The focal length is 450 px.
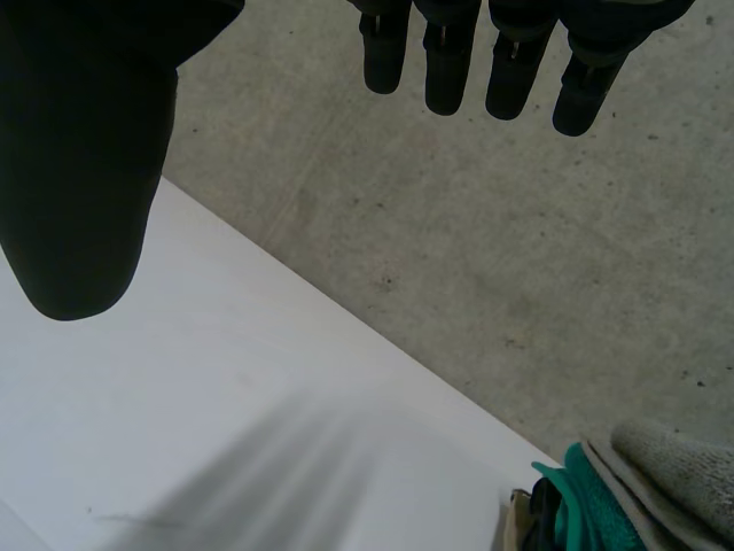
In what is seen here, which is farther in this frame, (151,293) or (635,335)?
(635,335)

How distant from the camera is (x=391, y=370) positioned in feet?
1.982

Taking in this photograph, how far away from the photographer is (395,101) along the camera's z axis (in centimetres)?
68.9

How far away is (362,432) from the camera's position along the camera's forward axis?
0.417m

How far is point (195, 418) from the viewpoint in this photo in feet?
1.020

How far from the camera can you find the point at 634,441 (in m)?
0.302

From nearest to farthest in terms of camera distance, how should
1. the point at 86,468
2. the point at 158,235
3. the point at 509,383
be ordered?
the point at 86,468, the point at 158,235, the point at 509,383

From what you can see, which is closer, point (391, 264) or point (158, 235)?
point (158, 235)

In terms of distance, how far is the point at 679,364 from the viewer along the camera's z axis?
62.6cm

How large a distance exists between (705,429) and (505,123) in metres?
0.516

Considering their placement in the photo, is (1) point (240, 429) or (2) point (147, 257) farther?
(2) point (147, 257)

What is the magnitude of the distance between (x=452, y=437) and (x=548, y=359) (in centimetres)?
23.6

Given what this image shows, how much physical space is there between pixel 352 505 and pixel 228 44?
72.6 cm

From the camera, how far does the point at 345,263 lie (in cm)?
73.4

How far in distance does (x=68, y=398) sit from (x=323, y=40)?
632mm

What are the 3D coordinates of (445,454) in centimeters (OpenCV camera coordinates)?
(8.7, 19.1, 47.3)

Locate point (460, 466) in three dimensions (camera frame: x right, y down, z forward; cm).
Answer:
(10.1, 20.2, 46.7)

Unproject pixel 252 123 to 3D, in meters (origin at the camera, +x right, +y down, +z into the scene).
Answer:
(-0.183, -0.247, 0.751)

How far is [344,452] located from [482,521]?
14.2cm

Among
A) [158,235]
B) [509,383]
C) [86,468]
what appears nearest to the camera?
[86,468]

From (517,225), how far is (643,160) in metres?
0.185

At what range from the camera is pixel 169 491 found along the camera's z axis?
250 millimetres

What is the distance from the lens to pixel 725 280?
1.970ft
